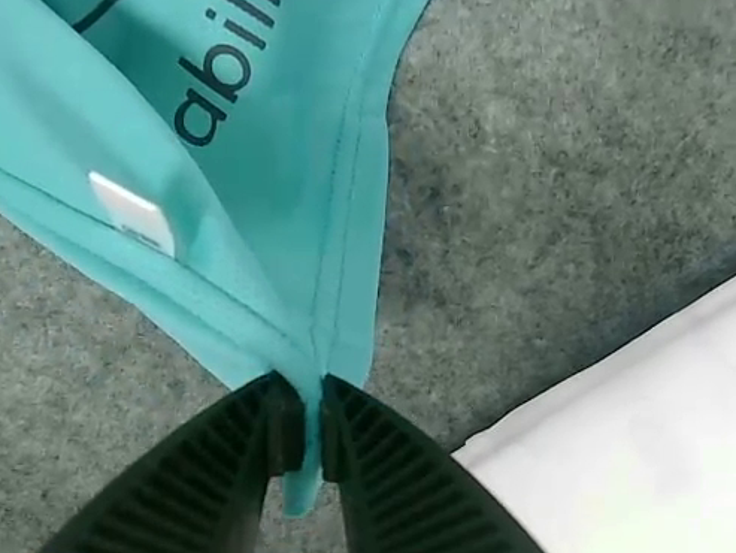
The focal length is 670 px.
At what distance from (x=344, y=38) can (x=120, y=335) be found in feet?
0.418

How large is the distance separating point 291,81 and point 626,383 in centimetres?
15.2

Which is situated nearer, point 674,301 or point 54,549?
point 54,549

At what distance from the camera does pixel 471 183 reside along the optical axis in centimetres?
24.6

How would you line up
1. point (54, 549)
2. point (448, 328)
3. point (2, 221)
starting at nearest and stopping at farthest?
point (54, 549), point (2, 221), point (448, 328)

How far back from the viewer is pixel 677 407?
23.8 centimetres

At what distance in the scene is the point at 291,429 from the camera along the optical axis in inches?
4.85

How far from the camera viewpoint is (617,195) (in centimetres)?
25.6

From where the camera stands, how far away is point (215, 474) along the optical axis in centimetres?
10.1

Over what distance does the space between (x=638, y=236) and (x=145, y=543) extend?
0.736ft

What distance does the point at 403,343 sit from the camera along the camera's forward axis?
0.835ft

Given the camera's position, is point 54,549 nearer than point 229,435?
Yes

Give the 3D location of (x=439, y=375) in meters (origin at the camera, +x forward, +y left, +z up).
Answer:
(0.260, -0.028, -0.038)

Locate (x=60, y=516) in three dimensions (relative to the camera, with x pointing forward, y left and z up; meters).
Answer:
(0.247, 0.113, -0.088)

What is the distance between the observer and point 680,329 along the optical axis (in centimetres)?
24.3

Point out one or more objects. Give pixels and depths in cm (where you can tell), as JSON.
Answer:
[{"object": "white shirt", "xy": [671, 446], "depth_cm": 24.0}, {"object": "teal shirt", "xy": [163, 57]}, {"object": "white label", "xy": [135, 212]}]

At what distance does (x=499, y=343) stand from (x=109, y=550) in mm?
196

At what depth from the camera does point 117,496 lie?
0.303 feet
